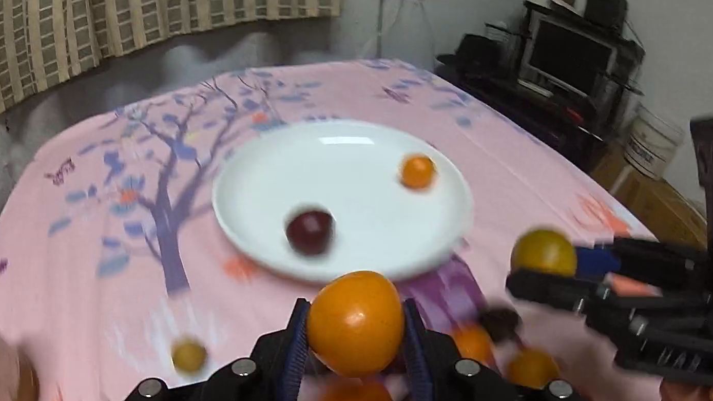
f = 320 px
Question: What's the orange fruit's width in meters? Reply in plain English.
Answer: Probably around 0.034 metres.

